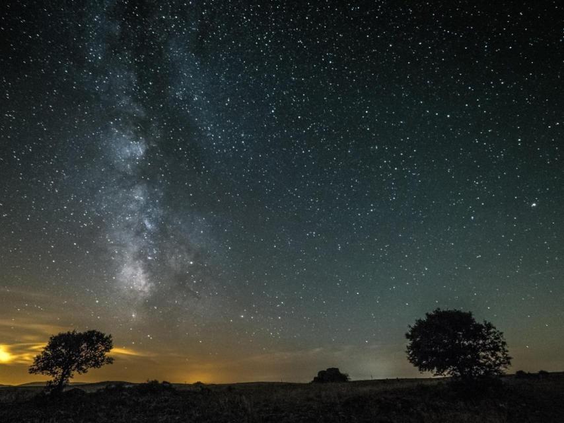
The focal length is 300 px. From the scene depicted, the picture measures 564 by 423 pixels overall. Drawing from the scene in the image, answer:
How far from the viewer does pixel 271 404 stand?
17594mm

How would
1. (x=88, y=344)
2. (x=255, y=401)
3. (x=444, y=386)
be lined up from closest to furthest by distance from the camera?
(x=255, y=401) < (x=444, y=386) < (x=88, y=344)

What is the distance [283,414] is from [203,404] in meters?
5.82

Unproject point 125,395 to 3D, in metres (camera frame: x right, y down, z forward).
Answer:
(-11.36, 13.32, 21.56)

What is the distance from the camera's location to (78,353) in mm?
26359

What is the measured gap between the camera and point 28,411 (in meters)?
17.1

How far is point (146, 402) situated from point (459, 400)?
19.4 m

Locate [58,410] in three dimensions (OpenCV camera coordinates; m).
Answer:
(-12.85, 11.40, 17.11)

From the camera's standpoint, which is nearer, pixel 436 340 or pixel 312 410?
pixel 312 410

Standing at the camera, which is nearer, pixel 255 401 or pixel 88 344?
pixel 255 401

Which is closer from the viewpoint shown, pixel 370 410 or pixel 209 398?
pixel 370 410

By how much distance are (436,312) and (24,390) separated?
40.1 metres

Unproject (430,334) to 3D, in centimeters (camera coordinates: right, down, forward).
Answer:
(1136, 935, 2272)

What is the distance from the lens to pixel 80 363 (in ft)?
86.5

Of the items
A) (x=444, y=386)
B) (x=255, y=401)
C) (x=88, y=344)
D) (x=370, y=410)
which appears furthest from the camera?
(x=88, y=344)

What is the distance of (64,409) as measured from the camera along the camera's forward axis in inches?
687

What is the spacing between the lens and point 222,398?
778 inches

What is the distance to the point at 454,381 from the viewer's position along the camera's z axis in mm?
21984

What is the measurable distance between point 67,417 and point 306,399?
1317 centimetres

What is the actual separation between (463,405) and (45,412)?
23465mm

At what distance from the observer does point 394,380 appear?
39125mm

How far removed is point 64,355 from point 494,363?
33.9 meters

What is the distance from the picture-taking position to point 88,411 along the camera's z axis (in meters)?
16.8
